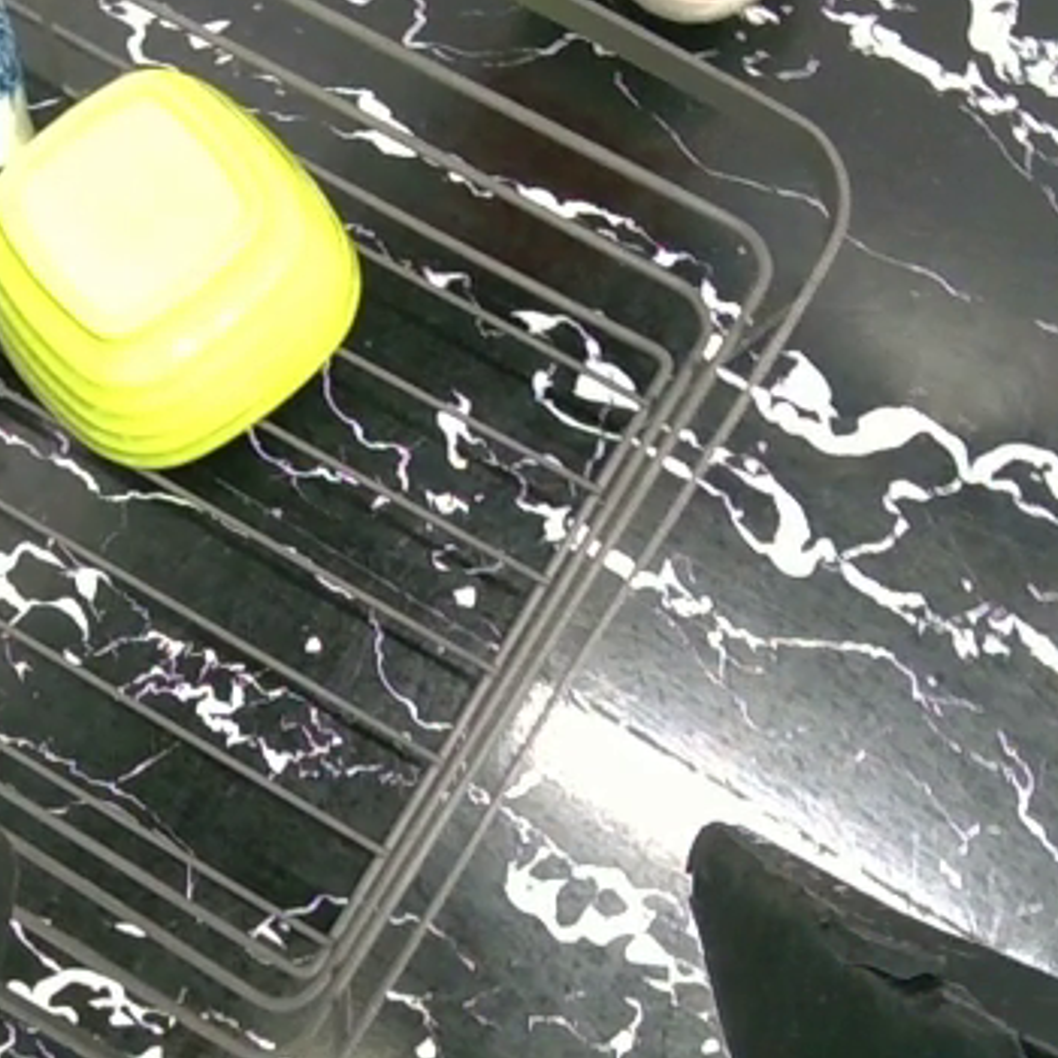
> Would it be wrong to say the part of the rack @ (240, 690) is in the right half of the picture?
Yes
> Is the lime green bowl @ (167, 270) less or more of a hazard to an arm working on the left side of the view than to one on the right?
More
